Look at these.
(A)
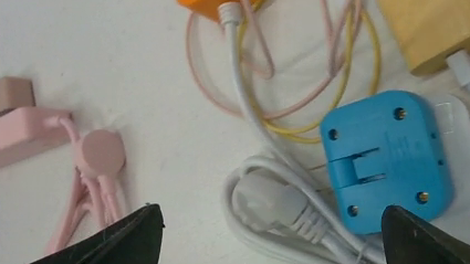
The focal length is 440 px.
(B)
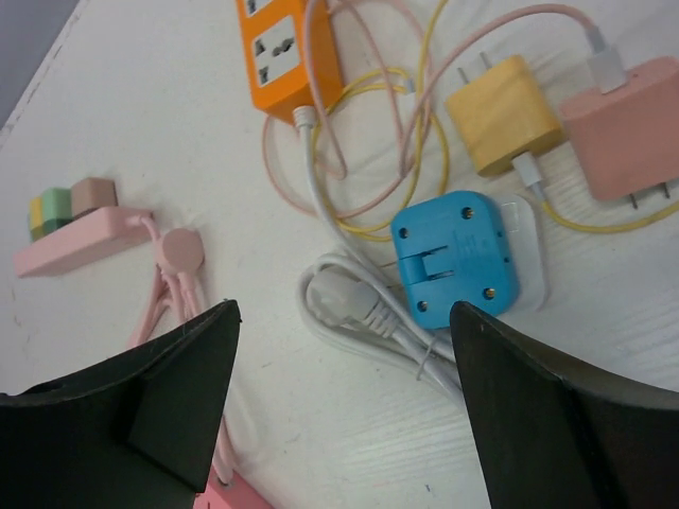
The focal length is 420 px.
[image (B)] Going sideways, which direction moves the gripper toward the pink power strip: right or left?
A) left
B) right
A) left
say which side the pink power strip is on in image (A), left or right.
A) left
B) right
A) left
